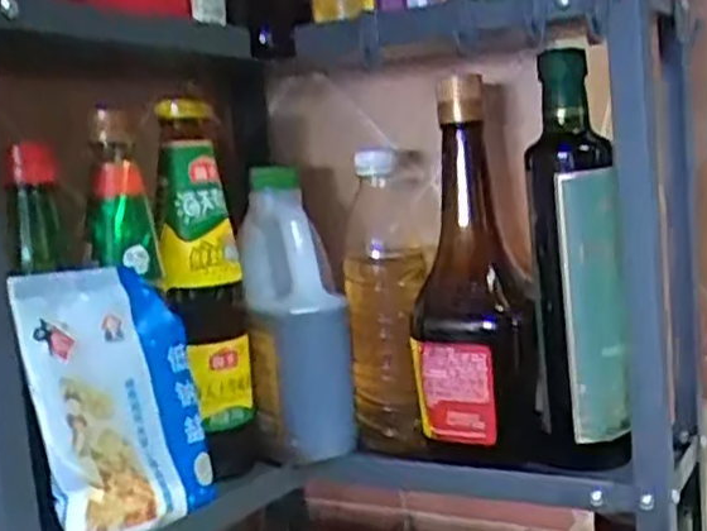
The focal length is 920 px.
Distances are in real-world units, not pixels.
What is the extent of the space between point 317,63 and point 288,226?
0.499 feet

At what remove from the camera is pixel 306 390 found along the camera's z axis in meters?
0.703

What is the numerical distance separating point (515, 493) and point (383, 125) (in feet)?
1.123

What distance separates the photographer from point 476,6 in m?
0.627

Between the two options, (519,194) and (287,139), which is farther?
(287,139)

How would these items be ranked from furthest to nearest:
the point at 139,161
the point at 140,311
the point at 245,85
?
the point at 245,85 → the point at 139,161 → the point at 140,311

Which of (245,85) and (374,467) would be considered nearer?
(374,467)

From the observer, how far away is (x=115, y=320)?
0.570 meters

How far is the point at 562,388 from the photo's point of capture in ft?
2.240

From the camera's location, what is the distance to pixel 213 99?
0.812 m

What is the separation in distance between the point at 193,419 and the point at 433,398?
169 millimetres

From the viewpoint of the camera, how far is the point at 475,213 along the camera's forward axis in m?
0.716

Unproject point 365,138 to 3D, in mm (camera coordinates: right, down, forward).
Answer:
(11, -114, 827)

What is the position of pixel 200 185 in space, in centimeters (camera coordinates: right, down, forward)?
(-11.2, -5.8, 67.8)

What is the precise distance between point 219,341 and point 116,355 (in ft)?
0.399

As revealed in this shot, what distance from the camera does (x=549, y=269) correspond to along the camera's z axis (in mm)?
695

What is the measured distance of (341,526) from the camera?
2.721ft

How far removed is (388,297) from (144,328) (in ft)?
0.653

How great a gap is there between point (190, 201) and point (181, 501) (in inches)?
8.61

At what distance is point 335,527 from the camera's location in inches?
32.53

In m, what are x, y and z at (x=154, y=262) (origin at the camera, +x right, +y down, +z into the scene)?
(-0.137, -0.002, 0.641)

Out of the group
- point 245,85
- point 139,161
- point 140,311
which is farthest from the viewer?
point 245,85

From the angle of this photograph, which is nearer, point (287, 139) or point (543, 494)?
point (543, 494)
